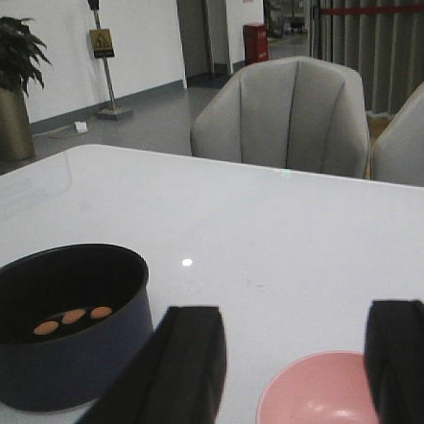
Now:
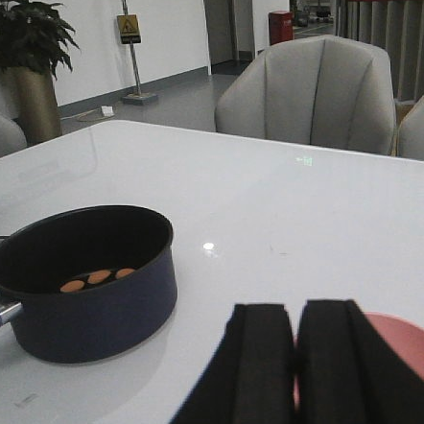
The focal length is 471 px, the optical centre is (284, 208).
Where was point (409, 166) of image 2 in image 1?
[383, 188]
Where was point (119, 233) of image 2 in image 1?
[94, 271]
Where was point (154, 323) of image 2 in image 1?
hidden
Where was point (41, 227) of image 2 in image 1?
[13, 270]
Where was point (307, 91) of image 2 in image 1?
[282, 112]
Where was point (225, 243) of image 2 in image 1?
[202, 273]
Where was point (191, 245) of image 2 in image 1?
[167, 275]
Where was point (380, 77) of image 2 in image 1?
[353, 98]
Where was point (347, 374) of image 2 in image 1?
on the gripper
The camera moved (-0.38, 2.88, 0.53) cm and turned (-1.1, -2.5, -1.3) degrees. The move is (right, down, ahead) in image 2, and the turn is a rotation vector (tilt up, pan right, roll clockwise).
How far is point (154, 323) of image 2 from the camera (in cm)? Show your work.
Match in image 1: hidden, so can't triangulate
Estimated depth ≈ 47.3 cm
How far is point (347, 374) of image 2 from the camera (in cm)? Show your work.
Match in image 1: it moves with the camera, so can't triangulate
Estimated depth ≈ 8.9 cm
